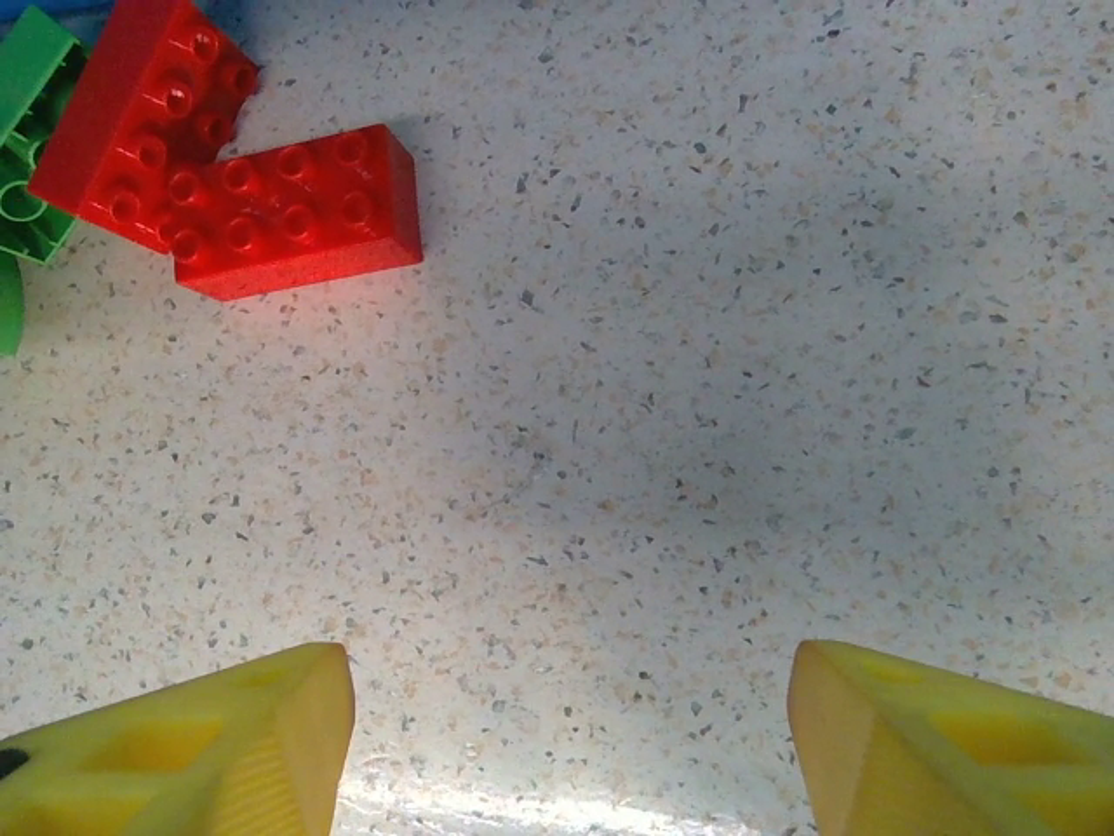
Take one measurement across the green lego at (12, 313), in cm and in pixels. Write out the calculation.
True size: about 3.0 cm
Edge pixels: (12, 256), (12, 354)
Apparent size = 354 - 256 = 98 px
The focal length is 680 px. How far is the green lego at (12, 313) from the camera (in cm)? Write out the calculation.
Depth = focal length * true size / apparent size = 680 * 3.0 / 98 = 20.8 cm
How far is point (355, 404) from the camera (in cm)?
18.8
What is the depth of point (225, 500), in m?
0.193
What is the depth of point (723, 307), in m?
0.171
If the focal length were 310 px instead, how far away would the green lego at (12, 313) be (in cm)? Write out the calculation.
Depth = focal length * true size / apparent size = 310 * 3.0 / 98 = 9.5 cm
